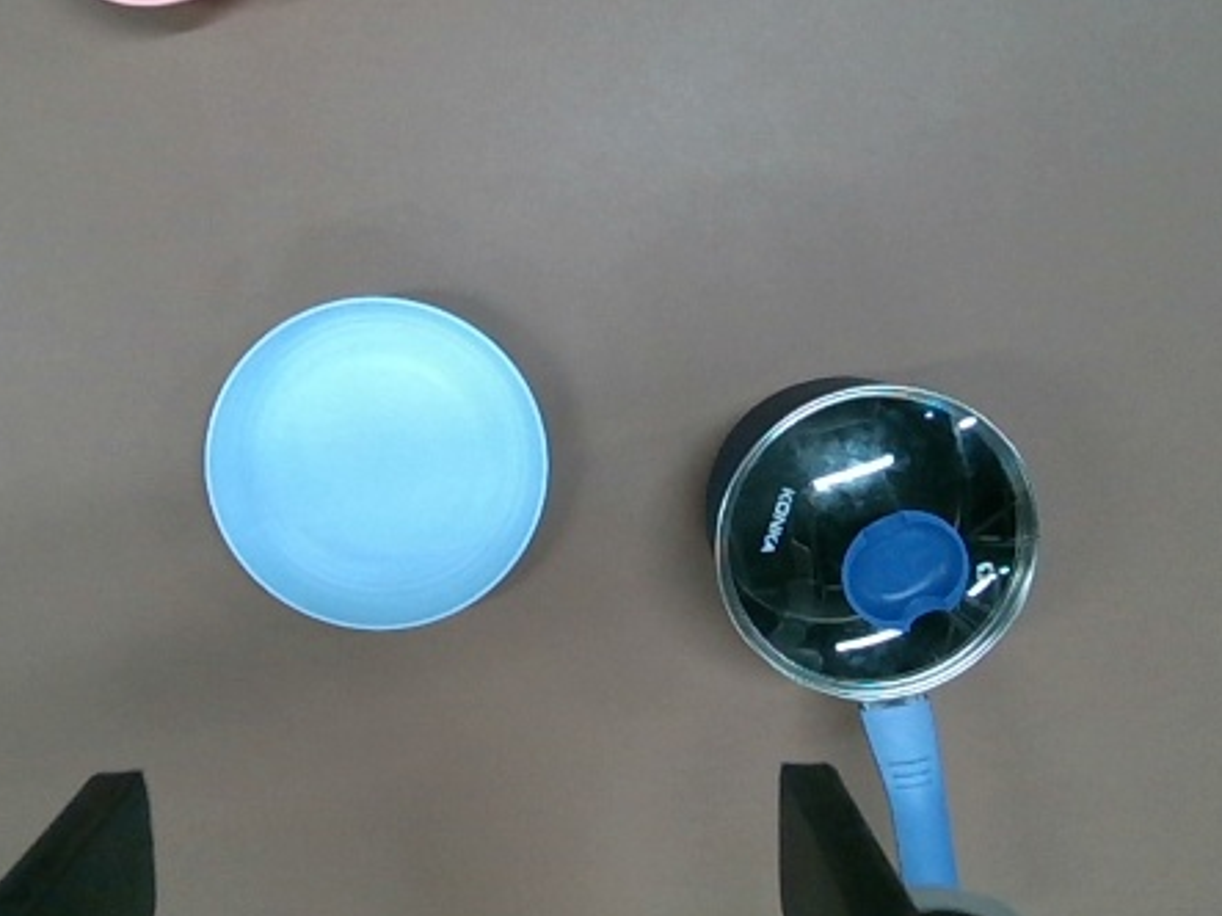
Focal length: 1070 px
Want the blue plate seen at 379,442 closer to the image centre? Push it from which side, right or left?
Left

Would the test x < width / 2 evaluate to true for the blue plate seen at 379,442?
Yes

